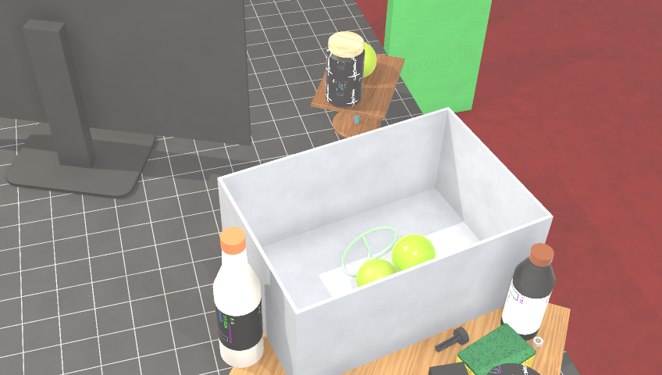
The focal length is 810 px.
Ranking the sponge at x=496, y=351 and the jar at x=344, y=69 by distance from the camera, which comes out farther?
The jar
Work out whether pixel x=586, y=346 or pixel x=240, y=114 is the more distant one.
Pixel x=586, y=346
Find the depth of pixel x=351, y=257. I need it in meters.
About 1.24 m
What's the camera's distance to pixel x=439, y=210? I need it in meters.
About 1.32 m
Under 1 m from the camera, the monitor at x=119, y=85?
No
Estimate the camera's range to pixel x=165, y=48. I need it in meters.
About 1.20 m
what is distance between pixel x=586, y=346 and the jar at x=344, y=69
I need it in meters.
About 1.34 m
